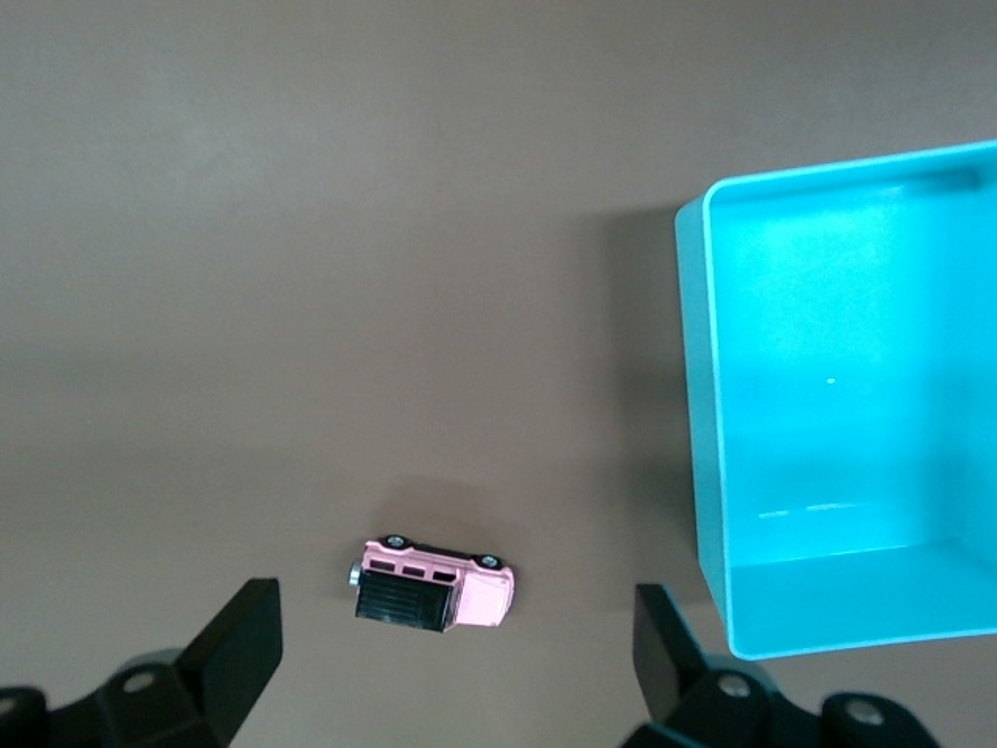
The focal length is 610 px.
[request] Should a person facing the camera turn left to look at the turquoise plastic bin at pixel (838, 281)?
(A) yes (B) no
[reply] (A)
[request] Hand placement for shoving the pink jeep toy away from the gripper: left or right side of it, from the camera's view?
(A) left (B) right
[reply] (B)
